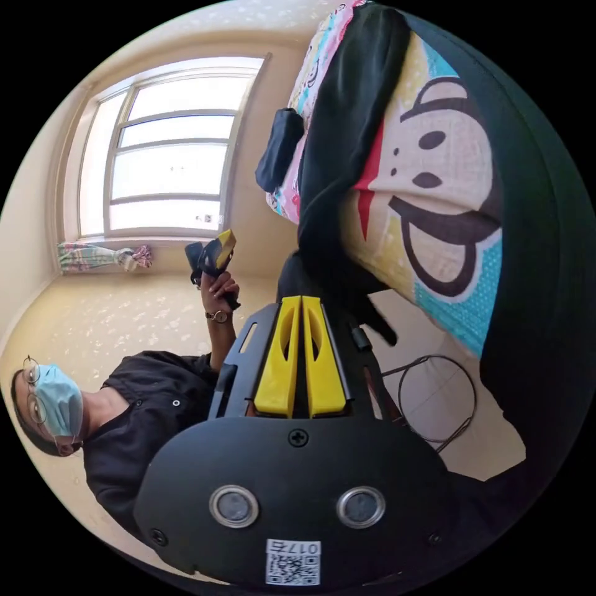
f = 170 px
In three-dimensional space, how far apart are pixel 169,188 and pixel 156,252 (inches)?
Estimated: 24.6in.
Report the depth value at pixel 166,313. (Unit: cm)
Around 98.4cm.
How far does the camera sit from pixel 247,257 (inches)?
I'd estimate 61.0in.
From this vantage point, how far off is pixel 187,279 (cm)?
Approximately 139.3cm.
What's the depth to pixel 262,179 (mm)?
It's roughly 561mm from the lens.
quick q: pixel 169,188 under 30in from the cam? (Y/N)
N.
